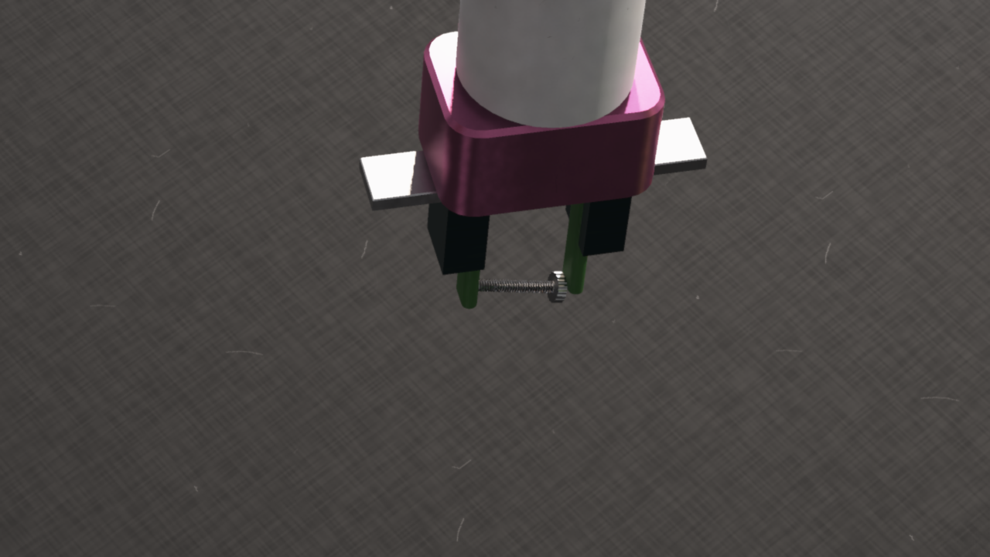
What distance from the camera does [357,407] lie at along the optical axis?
1.49 meters

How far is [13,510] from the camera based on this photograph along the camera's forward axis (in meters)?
1.46

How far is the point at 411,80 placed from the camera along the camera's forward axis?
5.266ft

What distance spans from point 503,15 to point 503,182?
7.3 centimetres

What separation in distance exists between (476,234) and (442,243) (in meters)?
0.01

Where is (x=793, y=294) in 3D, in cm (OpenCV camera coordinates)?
(15.7, 0.8, 152.7)

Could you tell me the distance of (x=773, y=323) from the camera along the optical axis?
1517 mm

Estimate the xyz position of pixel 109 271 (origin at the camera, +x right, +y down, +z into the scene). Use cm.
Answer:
(-20.4, -0.4, 153.8)

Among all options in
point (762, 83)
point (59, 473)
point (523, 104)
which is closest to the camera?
point (523, 104)

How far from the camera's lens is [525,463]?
147.3 cm

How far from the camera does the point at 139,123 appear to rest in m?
1.59

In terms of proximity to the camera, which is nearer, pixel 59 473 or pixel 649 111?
pixel 649 111

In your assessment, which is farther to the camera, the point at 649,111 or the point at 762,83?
the point at 762,83

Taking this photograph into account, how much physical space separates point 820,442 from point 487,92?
525mm

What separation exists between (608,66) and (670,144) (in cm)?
8.4

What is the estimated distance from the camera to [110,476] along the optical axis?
57.88 inches

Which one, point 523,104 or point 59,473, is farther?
point 59,473

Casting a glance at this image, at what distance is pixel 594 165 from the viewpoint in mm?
1030

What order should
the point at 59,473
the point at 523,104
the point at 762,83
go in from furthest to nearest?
the point at 762,83 > the point at 59,473 > the point at 523,104

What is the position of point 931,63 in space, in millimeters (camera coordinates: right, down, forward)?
(242, -119, 1609)

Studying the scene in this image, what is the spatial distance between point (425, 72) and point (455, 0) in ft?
1.99

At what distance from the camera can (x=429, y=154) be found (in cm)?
104.5

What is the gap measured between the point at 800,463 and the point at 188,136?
1.253 feet
